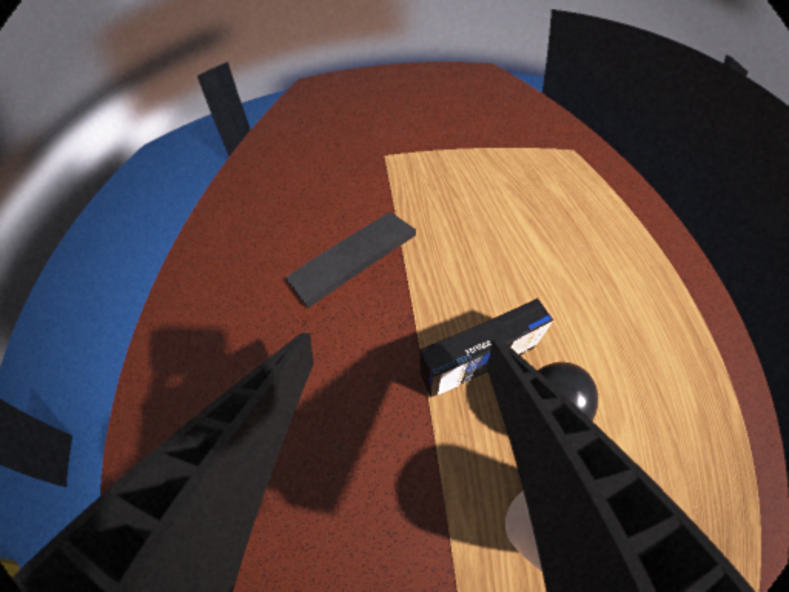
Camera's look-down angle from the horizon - 54°
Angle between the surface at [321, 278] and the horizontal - 0°
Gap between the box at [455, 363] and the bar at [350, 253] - 9 centimetres
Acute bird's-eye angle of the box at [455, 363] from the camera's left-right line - 21°
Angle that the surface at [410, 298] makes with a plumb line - 87°
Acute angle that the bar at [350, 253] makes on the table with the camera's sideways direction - 40°
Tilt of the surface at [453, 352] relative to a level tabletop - 0°
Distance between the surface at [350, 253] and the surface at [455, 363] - 12 centimetres
